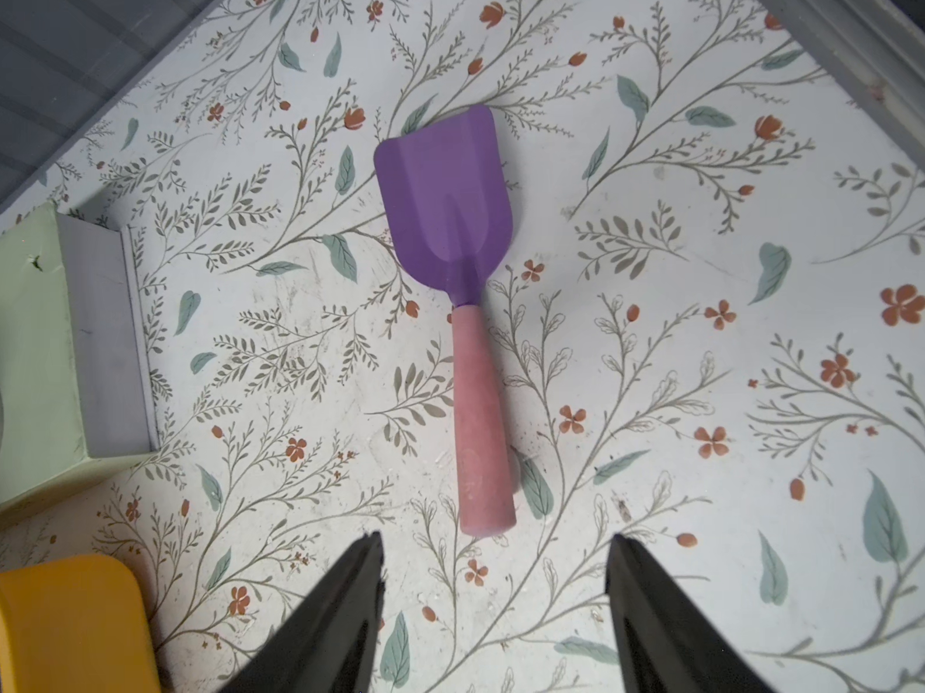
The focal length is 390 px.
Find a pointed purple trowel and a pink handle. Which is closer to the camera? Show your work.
Pointed purple trowel: at (441, 178), depth ≈ 21.8 cm
Pink handle: at (487, 516), depth ≈ 16.9 cm
Depths: 16.9 < 21.8
Answer: pink handle
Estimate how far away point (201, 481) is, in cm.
25.7
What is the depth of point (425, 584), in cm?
20.7
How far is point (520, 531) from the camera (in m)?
0.197
